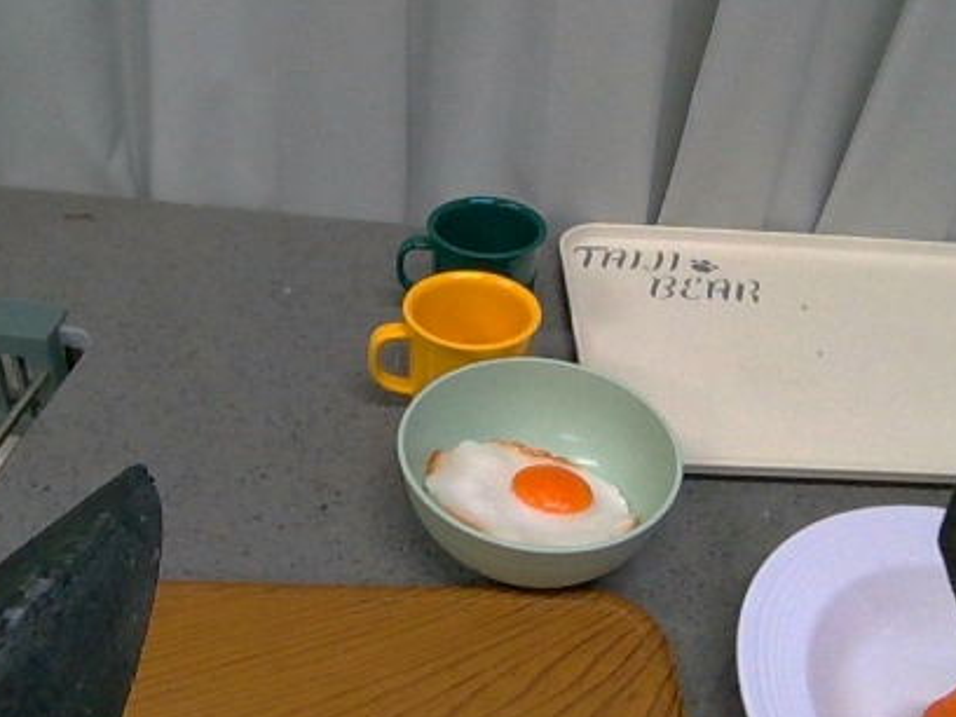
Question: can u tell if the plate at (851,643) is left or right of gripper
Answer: Right for the plate at (851,643).

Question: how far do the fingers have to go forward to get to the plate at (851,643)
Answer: Approx. 20.9 cm.

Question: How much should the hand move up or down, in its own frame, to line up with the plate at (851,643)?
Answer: It's 26.0 cm down.

